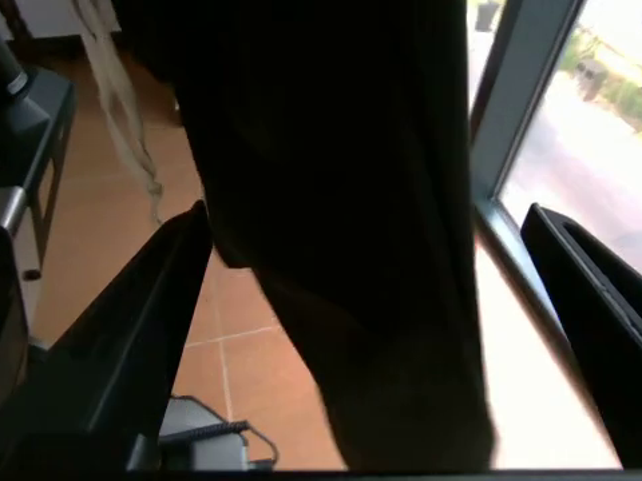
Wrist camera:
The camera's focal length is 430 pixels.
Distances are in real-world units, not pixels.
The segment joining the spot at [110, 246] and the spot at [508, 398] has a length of 128.9 centimeters.
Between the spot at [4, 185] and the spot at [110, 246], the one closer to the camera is the spot at [4, 185].
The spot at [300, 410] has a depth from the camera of 110.9 centimeters.
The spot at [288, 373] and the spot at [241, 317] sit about 23.2 centimeters from each other.
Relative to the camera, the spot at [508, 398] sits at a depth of 110.5 centimeters.
